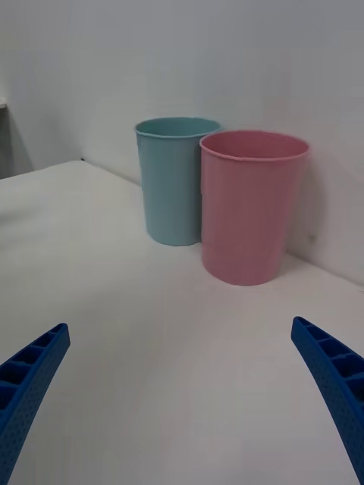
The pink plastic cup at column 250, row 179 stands 22 cm high.
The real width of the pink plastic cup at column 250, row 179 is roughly 14 cm.
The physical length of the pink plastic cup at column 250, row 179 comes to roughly 26 cm.
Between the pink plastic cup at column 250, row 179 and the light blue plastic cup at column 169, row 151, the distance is 16 cm.
